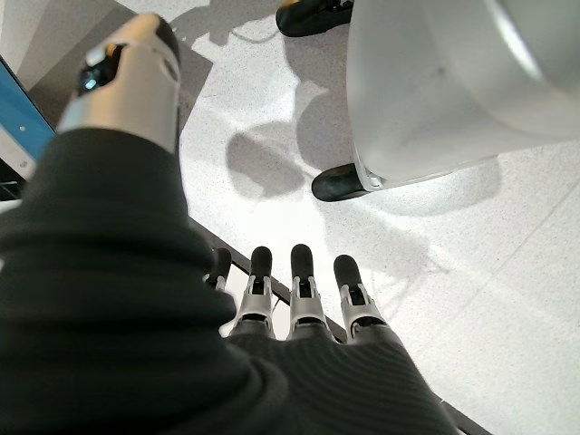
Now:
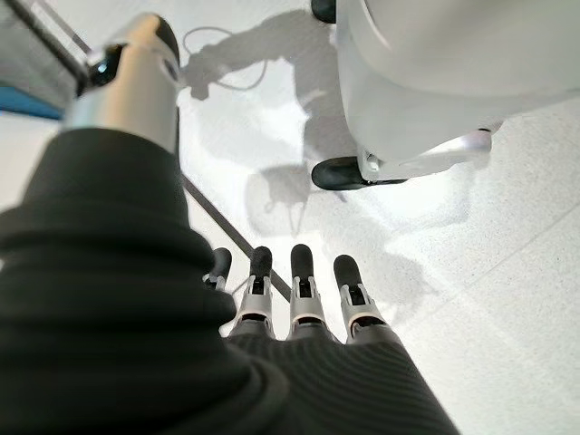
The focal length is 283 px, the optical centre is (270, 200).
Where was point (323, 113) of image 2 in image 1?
[315, 125]
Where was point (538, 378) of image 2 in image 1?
out of view
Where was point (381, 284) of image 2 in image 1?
[406, 286]
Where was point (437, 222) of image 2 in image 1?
[450, 213]
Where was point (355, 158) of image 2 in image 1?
[353, 166]
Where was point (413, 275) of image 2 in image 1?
[438, 272]
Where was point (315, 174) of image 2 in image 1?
[316, 187]
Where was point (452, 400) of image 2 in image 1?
[504, 391]
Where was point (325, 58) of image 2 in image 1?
[302, 70]
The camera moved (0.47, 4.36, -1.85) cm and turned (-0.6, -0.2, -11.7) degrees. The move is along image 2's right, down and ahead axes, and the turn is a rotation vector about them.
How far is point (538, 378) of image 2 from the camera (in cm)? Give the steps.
Same point in image 1: out of view, so can't triangulate
Depth ≈ 54.1 cm
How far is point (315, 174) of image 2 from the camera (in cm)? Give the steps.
Same point in image 1: (316, 187)
Lens distortion: small
With the camera's turn undone = (316, 187) rotated by (0.6, 0.2, 11.7) degrees = (319, 194)
Parallax in y = 194 − 174 = 20 px
Pixels from centre = 194 − 200 = -6 px
Depth = (focal length × move down − pixels from centre × move ahead) ÷ parallax = (283 × 4.36 − (-6) × (-1.85)) ÷ 20 = (1233.88 − 11.1) ÷ 20 = 1222.78 ÷ 20 = 61.1 cm
